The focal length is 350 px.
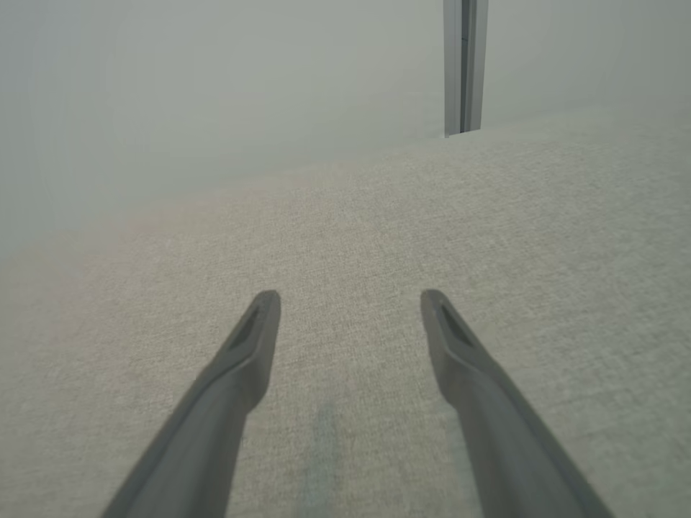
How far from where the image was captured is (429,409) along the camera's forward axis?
0.122 meters

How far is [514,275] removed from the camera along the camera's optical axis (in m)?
0.162

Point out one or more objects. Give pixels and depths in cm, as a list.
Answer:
- grey post (465,65): 58.5 cm

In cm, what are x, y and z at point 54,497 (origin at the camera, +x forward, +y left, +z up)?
(12.4, 10.8, -8.8)

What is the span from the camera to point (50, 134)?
0.564 m

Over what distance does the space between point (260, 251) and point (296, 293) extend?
0.053 m

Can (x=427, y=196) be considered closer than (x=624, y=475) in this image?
No

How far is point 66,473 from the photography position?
0.131 meters

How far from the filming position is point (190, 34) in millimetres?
517

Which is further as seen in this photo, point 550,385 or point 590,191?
point 590,191

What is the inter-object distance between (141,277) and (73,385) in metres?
0.081

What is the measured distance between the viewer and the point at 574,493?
4.9 cm

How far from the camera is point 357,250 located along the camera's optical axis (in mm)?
202

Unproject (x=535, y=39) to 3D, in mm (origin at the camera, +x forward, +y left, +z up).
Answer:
(565, -309, 358)

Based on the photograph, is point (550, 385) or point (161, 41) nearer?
point (550, 385)

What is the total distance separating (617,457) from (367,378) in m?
0.085

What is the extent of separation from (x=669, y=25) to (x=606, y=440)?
2.627 feet

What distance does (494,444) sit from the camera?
60 mm
